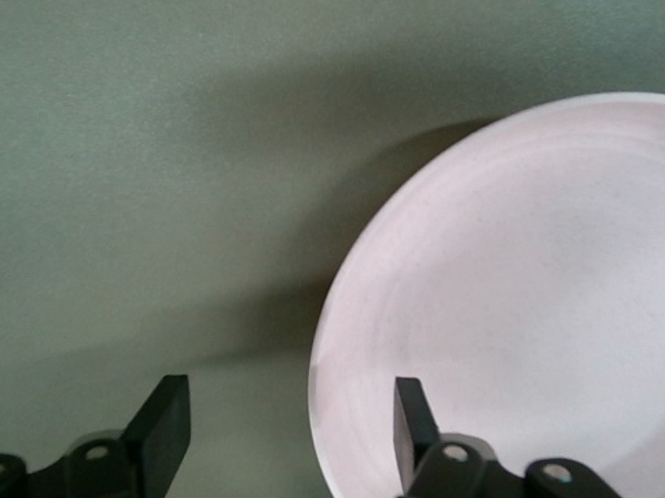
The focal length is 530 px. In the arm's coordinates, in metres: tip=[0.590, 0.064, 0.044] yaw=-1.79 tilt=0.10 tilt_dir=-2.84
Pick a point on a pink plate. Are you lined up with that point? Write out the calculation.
Pink plate: pixel (566, 313)
Where the gripper would land: (291, 362)
Gap right in the image ≈ 0.108 m
Gap up in the image ≈ 0.018 m
Image right, in the arm's axes = (cos(yaw), sin(yaw)) = (cos(-1.79), sin(-1.79)) = (-0.217, -0.976)
Image up, in the arm's axes = (-sin(yaw), cos(yaw)) = (0.976, -0.217)
Move = gap right × image right + gap up × image up = 0.108 × (-0.217, -0.976) + 0.018 × (0.976, -0.217) = (-0.006, -0.109) m
Goal = tip + move = (0.590, 0.064) + (-0.006, -0.109) = (0.584, -0.045) m
Length of the move = √((-0.006)² + (-0.109)²) = 0.109 m
Lined up (within 0.02 m)? 0.109 ≥ 0.02, so no
